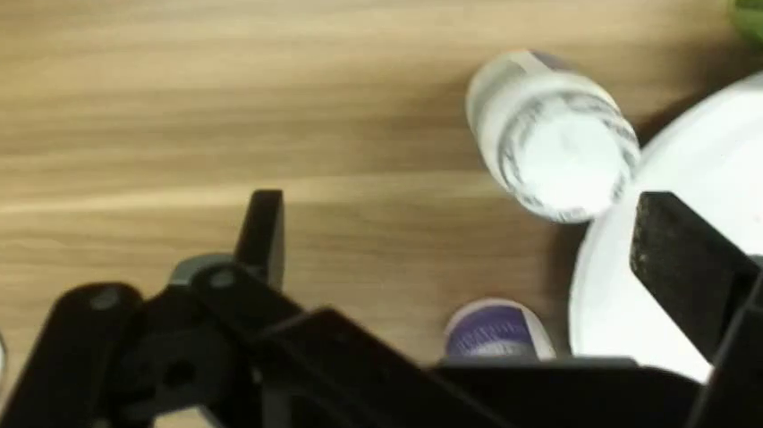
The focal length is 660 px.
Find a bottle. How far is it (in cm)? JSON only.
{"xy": [555, 135], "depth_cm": 19.3}
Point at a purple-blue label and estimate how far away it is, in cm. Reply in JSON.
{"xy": [491, 331], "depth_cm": 27.7}
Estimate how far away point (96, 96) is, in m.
0.293
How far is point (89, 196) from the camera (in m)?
0.305
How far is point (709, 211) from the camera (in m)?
0.278
